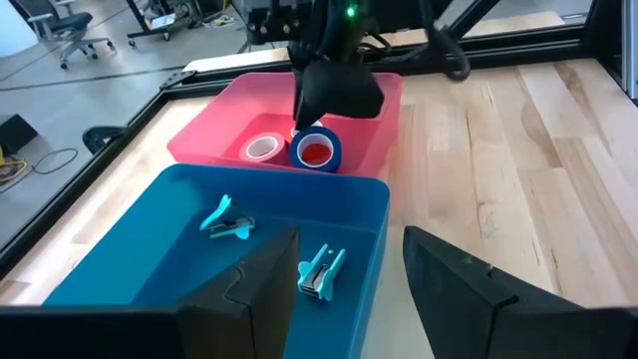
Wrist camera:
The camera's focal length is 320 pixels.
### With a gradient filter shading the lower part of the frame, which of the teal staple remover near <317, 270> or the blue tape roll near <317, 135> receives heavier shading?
the teal staple remover

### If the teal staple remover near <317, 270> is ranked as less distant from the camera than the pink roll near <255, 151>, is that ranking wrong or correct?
correct

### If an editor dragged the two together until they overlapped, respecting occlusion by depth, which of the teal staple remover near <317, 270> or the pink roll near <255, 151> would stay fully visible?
the teal staple remover

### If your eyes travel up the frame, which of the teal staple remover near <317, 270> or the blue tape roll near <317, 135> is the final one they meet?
the blue tape roll

